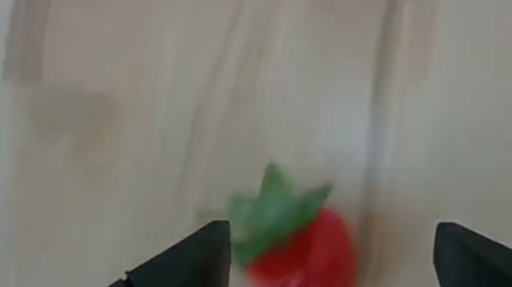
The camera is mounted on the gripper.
Along the camera's viewing axis, the small red strawberry is 0.12 m out.
